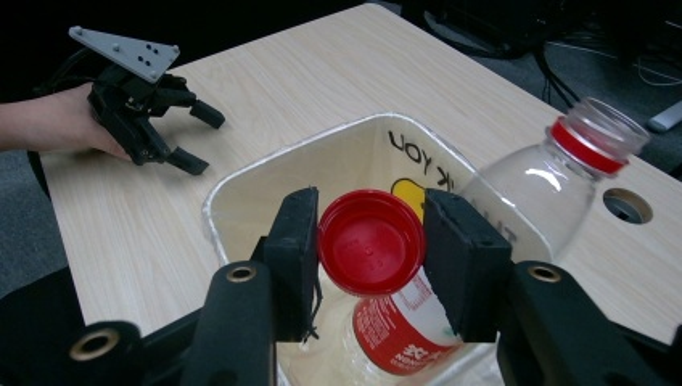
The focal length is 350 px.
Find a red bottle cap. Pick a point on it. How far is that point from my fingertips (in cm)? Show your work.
Where the fingertips would meet: pixel (368, 213), depth ~ 11.2 cm
Red bottle cap: pixel (370, 230), depth ~ 9.9 cm
Forward = object depth - fingertip depth = 9.9 - 11.2 = -1.3 cm
Right of the fingertips ~ 0.0 cm
Down from the fingertips ~ 0.4 cm
Distance = sqrt(forward**2 + right**2 + down**2) = sqrt((-1.3)**2 + 0.0**2 + 0.4**2) = 1.4 cm
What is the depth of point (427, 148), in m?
0.25
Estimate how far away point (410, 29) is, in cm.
61.0
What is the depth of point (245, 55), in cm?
56.0
